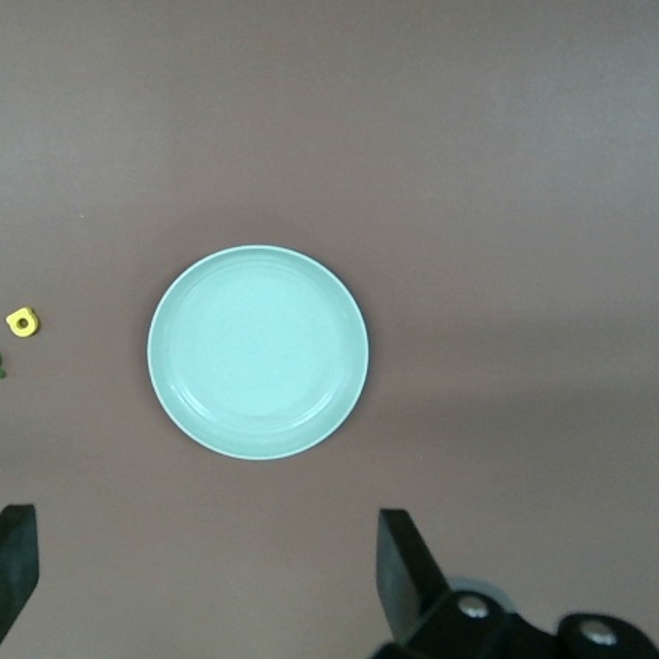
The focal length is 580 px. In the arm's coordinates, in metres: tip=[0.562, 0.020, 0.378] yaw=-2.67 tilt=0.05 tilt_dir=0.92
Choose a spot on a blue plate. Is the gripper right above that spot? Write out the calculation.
Blue plate: pixel (258, 334)
Spot straight below the gripper: (254, 318)
Offset right in the picture: about 0.003 m
Offset up in the picture: about -0.015 m
Picture right, in the arm's axes = (cos(yaw), sin(yaw)) = (cos(-2.67), sin(-2.67)) = (-0.891, -0.454)
Picture up, in the arm's axes = (-sin(yaw), cos(yaw)) = (0.454, -0.891)
Move = offset right * picture right + offset up * picture up = 0.003 * (-0.891, -0.454) + (-0.015) * (0.454, -0.891) = (-0.009, 0.012) m
Target = tip + move = (0.562, 0.020) + (-0.009, 0.012) = (0.553, 0.032) m
Length of the move = sqrt((-0.009)^2 + 0.012^2) = 0.015 m
Lined up (within 0.02 m)? 0.015 < 0.02, so yes
